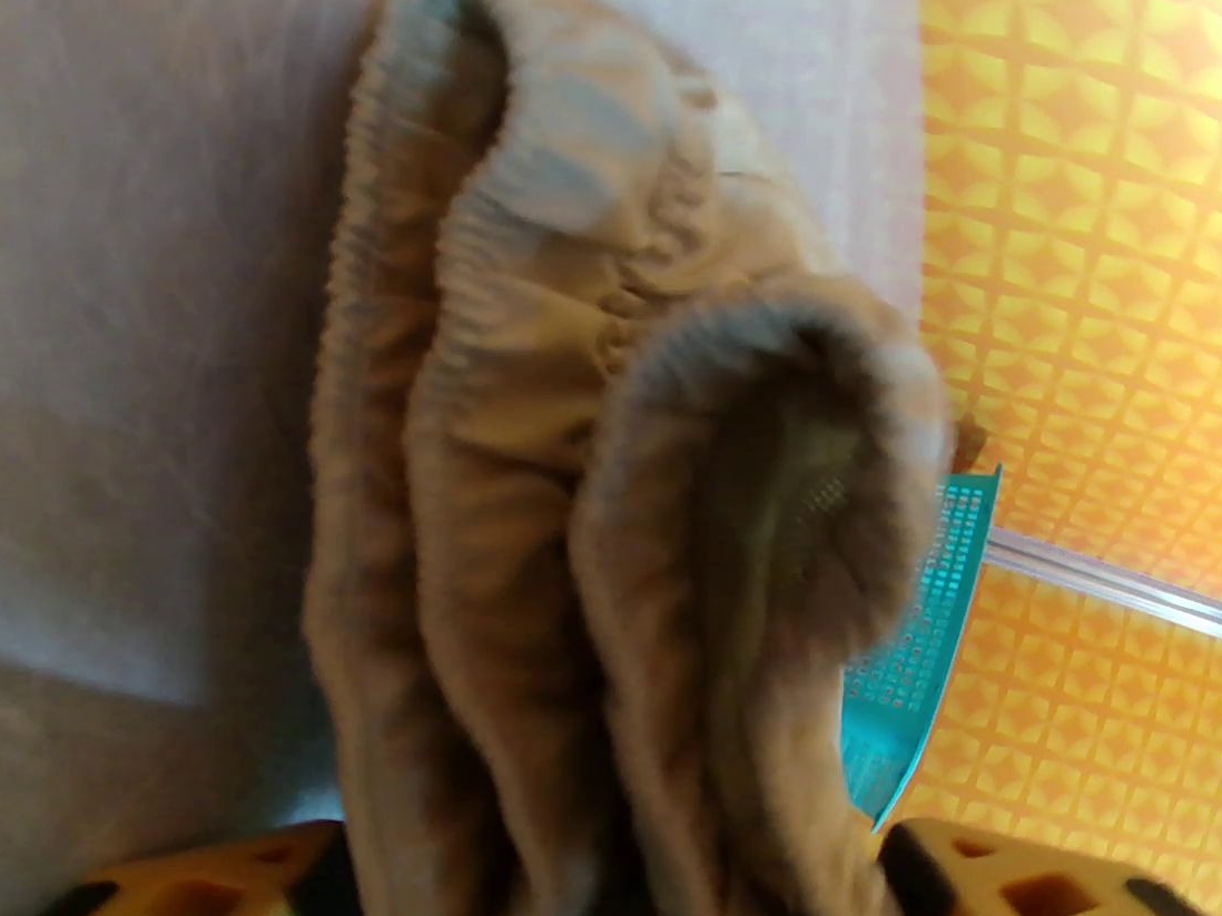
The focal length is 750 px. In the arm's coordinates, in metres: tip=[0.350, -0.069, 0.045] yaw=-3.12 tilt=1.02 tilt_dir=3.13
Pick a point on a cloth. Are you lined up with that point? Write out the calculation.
Cloth: at (600, 817)
Going straight down, the gripper lands at: (376, 720)
Gap right in the picture ≈ -0.011 m, after correcting for the viewing angle (in raw pixels, the point is right of the landing spot)
Gap up in the picture ≈ 0.021 m, after correcting for the viewing angle (in raw pixels, the point is below the landing spot)
Picture right, in the arm's axes = (cos(yaw), sin(yaw)) = (cos(-3.12), sin(-3.12)) = (-1.000, -0.022)
Picture up, in the arm's axes = (-sin(yaw), cos(yaw)) = (0.022, -1.000)
Move = gap right * picture right + gap up * picture up = -0.011 * (-1.000, -0.022) + 0.021 * (0.022, -1.000) = (0.011, -0.021) m
Target = tip + move = (0.350, -0.069) + (0.011, -0.021) = (0.361, -0.090) m
Distance to move = sqrt(0.011^2 + (-0.021)^2) = 0.024 m
Lined up (within 0.02 m)? 0.024 >= 0.02, so no
